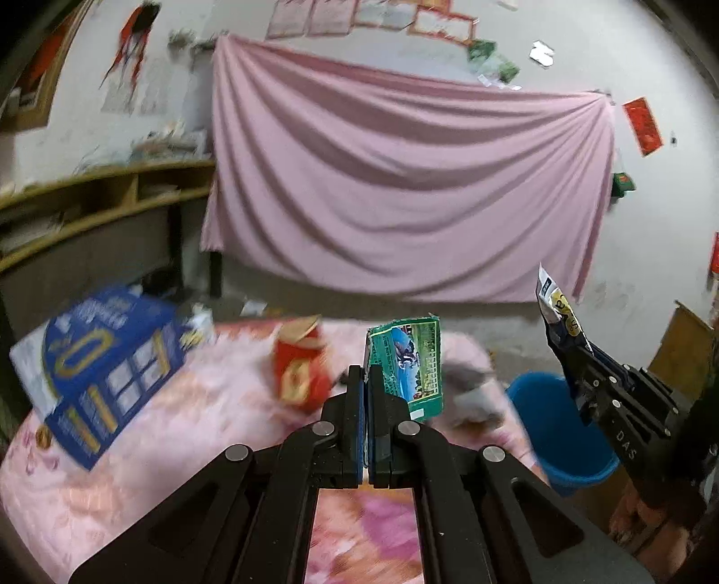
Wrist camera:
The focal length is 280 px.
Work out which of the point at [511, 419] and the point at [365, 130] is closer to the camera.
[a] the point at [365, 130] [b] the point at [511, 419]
b

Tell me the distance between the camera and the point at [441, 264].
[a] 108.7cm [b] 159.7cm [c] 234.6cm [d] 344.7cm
a

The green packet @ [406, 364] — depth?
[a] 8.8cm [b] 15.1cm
b

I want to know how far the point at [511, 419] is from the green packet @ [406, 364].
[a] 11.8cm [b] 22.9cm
b

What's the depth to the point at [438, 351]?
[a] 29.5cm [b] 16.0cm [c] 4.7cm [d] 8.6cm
b

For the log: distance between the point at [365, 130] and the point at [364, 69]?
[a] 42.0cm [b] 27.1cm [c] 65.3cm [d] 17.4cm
b

